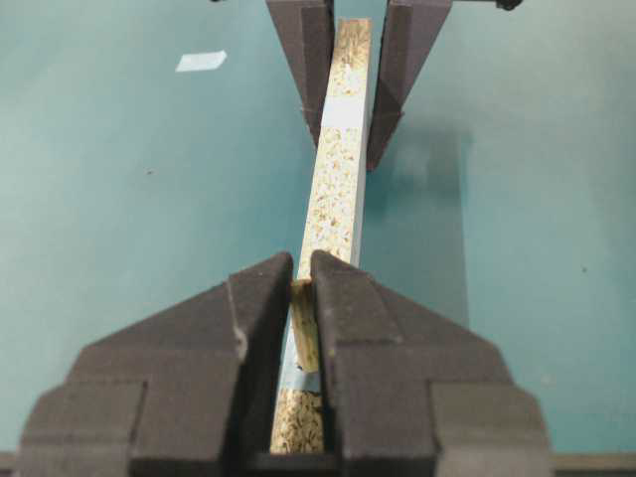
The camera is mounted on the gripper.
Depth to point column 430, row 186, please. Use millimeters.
293 mm
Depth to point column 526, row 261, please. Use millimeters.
258 mm
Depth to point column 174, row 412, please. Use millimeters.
78 mm
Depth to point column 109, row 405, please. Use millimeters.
79 mm
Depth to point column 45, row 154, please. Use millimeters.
326 mm
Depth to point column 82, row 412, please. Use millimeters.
79 mm
